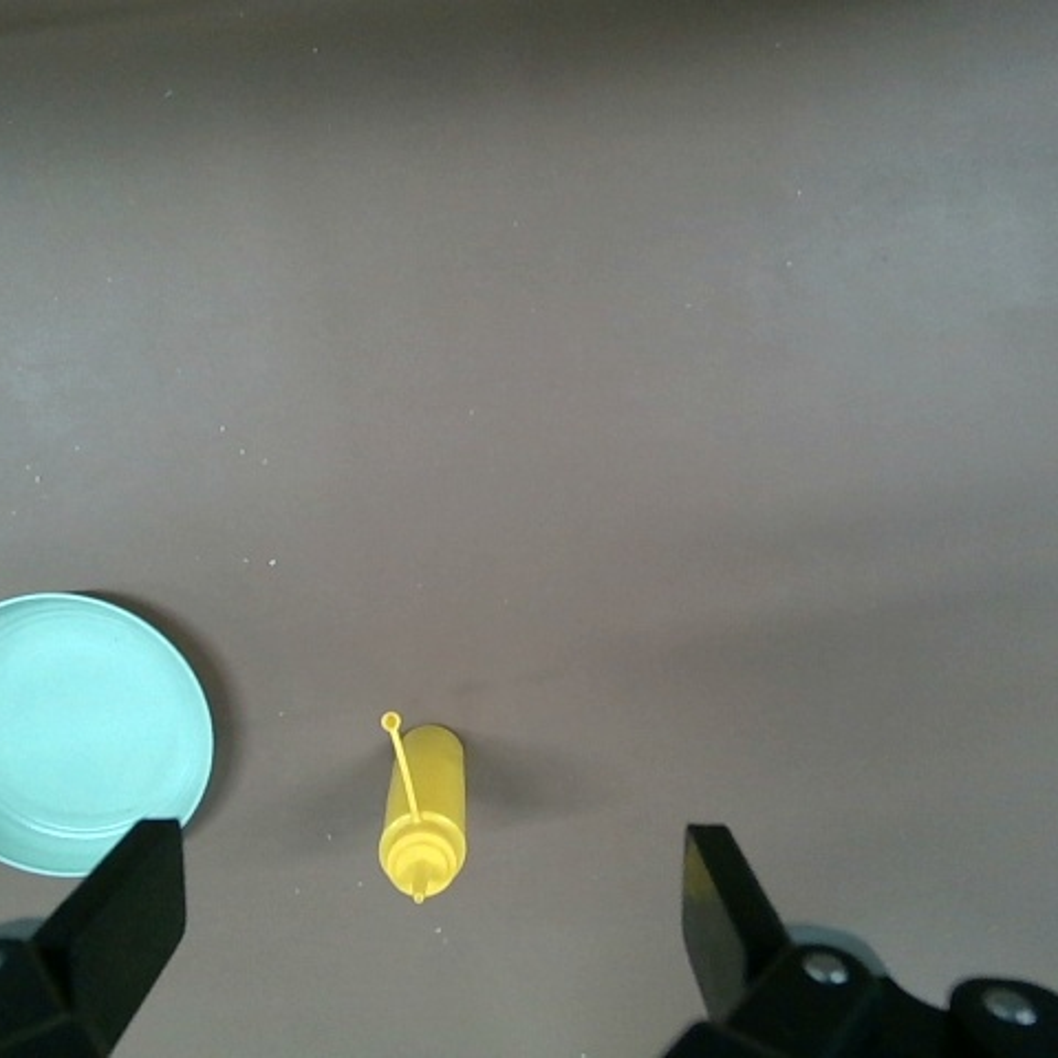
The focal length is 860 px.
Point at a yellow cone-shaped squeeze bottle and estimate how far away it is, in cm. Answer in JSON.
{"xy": [422, 836], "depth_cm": 45.6}
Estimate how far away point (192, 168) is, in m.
0.543
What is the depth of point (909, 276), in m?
0.569
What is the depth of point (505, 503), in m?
0.578
